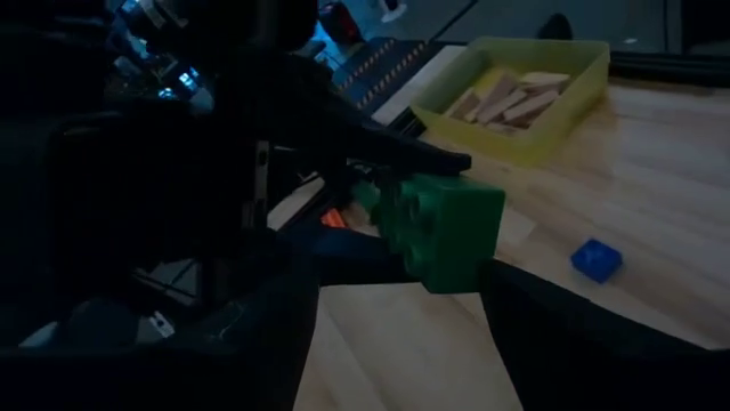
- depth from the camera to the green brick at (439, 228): 10.7 cm
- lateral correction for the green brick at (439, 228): right 1.0 cm
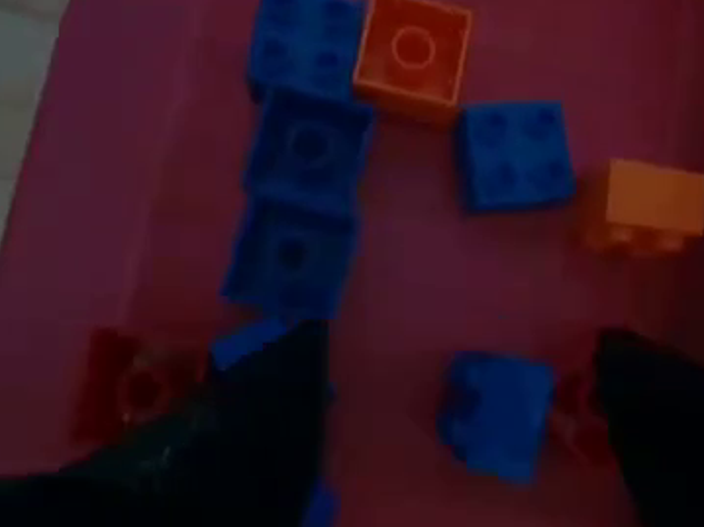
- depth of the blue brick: 17.6 cm
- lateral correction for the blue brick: right 1.3 cm
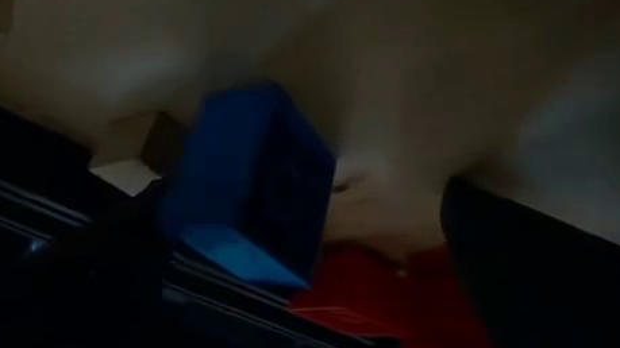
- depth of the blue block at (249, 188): 7.8 cm
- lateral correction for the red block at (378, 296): right 2.2 cm
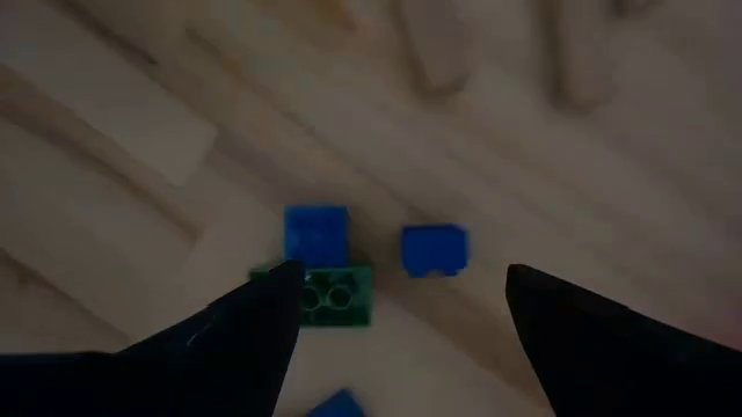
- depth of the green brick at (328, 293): 19.9 cm
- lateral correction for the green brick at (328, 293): left 3.5 cm
